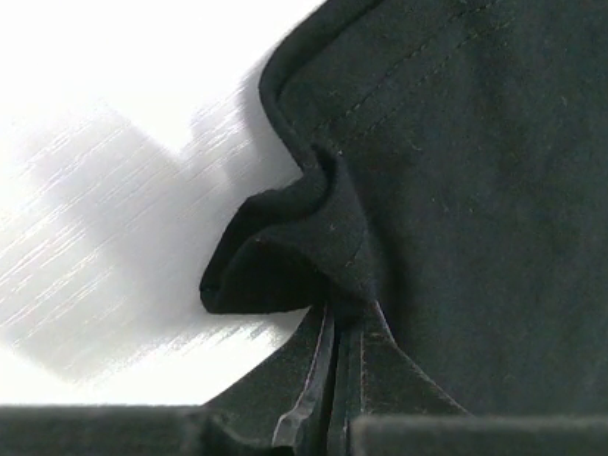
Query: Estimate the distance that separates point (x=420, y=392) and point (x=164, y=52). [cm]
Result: 8.0 centimeters
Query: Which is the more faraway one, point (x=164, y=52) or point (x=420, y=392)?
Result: Point (x=164, y=52)
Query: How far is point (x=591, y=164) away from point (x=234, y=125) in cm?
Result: 11.3 centimeters
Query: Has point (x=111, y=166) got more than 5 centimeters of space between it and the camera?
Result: Yes
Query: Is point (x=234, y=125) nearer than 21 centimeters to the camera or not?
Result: Yes
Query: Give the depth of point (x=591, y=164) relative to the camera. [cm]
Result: 17.0 centimeters
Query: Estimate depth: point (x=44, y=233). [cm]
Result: 12.0 centimeters
